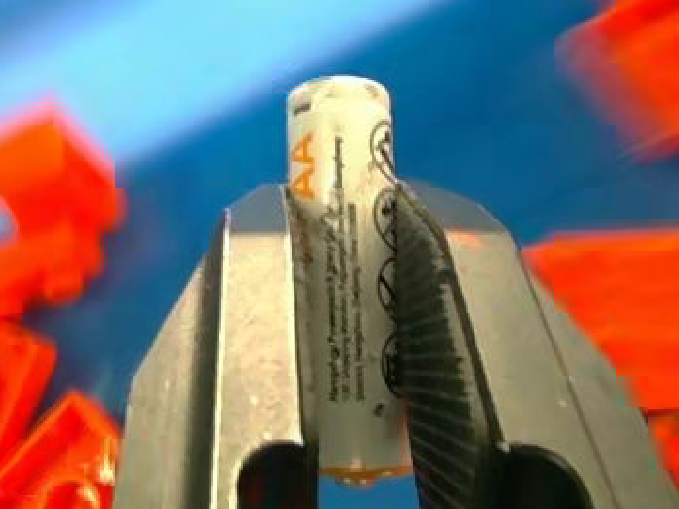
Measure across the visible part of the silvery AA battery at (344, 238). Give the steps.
Actual size ≈ 4.9 cm
Opposite edges: (337, 77), (355, 481)
Size in the image = √((355 - 337)² + (481 - 77)²) = 404 px
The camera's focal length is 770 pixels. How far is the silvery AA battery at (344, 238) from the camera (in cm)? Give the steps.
Depth = focal length · actual size / size in the image = 770 · 4.9 / 404 = 9.3 cm
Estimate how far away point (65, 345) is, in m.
0.17
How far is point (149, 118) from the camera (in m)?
0.18
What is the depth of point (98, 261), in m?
0.18
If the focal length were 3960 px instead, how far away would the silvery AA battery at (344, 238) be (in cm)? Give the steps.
Depth = focal length · actual size / size in the image = 3960 · 4.9 / 404 = 48.0 cm
